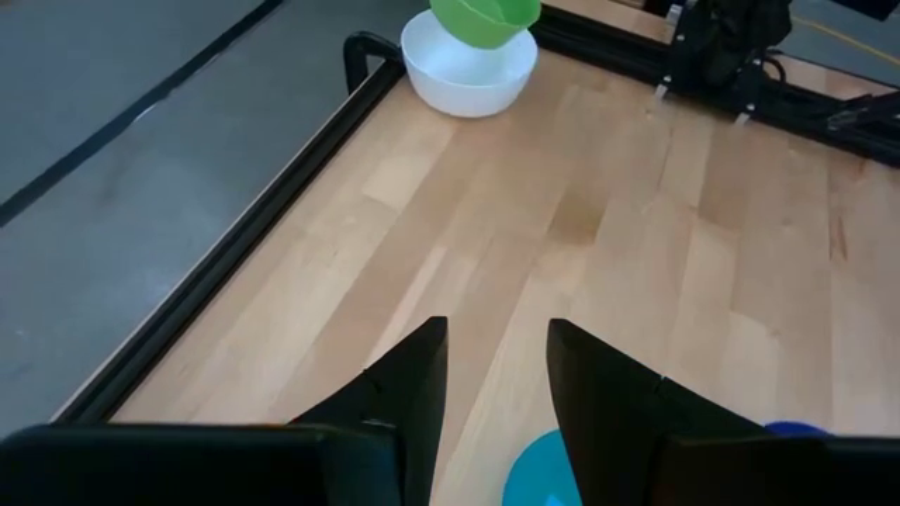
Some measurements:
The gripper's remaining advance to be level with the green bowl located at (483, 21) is 404 millimeters.
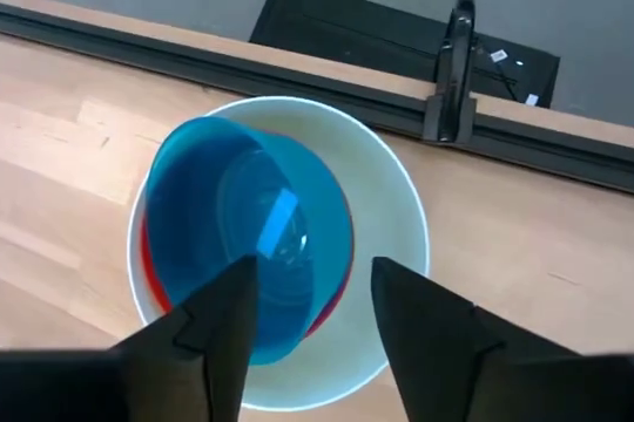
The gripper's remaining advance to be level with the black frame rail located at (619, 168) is 92 millimeters.
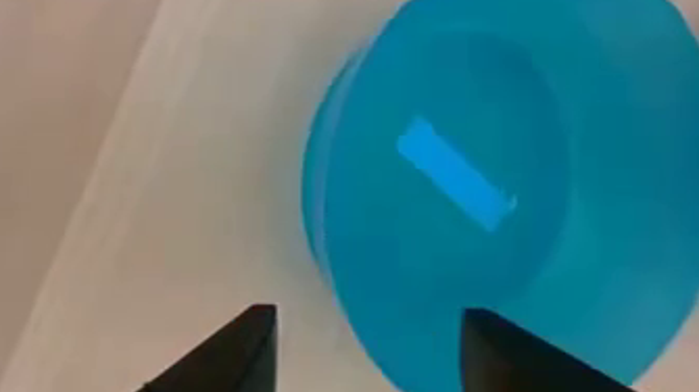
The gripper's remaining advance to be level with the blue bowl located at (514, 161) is 107 millimeters.
